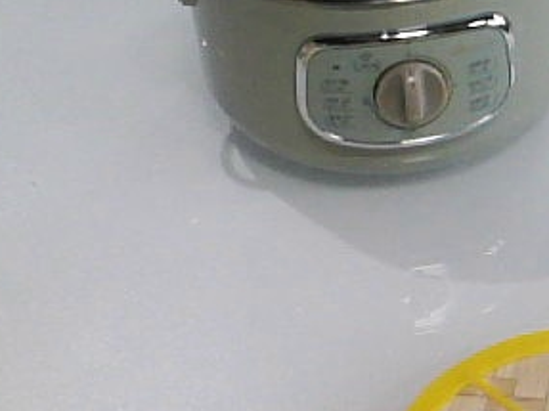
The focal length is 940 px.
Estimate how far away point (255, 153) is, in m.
0.619
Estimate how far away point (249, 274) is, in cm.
54.6
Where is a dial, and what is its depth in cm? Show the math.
Position in the image: (404, 94)
Endpoints: (373, 94), (448, 94)
Size in pixels = 448 − 373 = 75 px
True size ≈ 4.1 cm
Distance = focal length × true size / size in pixels = 940 × 4.1 / 75 = 51.4 cm
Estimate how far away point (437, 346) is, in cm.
50.0
